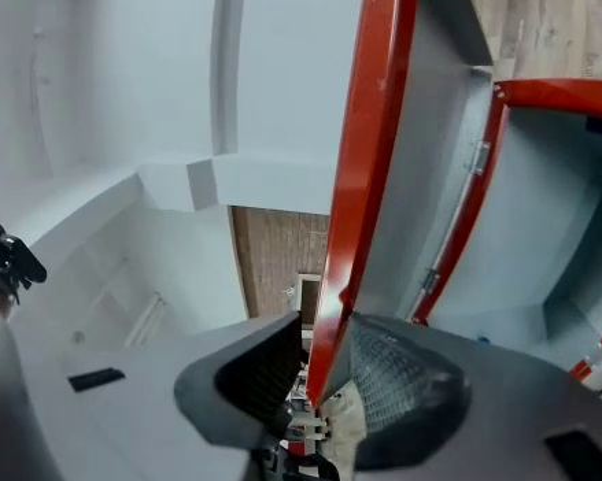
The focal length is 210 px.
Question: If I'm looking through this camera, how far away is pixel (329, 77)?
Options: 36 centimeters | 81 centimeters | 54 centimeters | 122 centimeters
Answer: 122 centimeters

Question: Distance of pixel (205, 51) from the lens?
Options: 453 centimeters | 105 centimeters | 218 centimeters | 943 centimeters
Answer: 105 centimeters

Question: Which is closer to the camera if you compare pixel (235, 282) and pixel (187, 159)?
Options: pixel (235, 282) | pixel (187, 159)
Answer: pixel (187, 159)

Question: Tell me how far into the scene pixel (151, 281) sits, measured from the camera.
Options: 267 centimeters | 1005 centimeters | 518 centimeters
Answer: 267 centimeters

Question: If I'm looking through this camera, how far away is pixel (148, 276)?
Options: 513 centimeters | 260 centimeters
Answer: 260 centimeters

